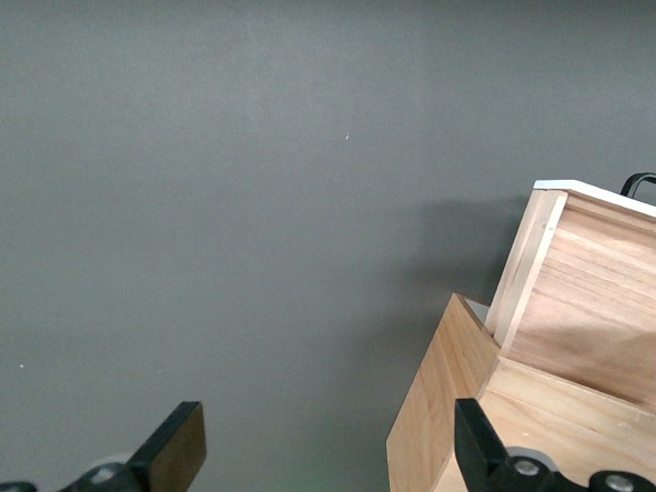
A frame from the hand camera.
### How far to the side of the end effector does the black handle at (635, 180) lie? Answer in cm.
28.7 to the right

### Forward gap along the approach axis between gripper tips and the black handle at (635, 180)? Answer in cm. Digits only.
27.5

